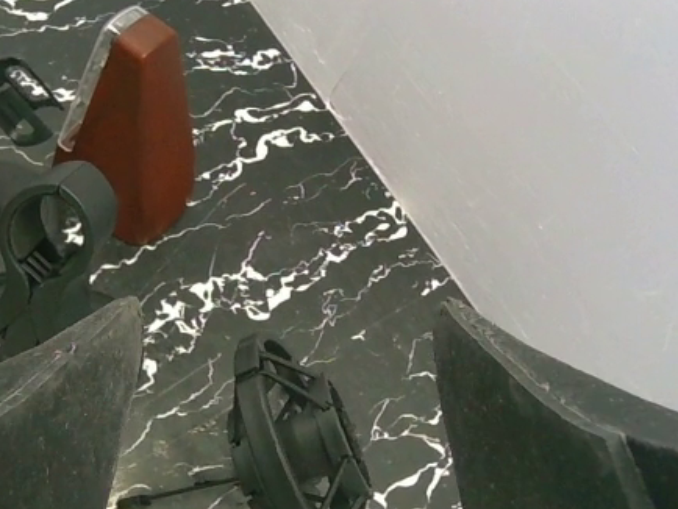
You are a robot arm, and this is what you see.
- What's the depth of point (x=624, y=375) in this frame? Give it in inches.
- 21.6 inches
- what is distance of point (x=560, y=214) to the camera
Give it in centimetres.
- 53.4 centimetres
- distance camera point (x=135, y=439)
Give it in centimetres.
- 47.0 centimetres
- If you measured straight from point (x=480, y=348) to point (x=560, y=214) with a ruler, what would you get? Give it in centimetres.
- 45.1 centimetres
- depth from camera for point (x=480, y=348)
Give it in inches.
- 4.6 inches
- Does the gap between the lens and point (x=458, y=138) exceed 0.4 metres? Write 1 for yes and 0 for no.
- 1
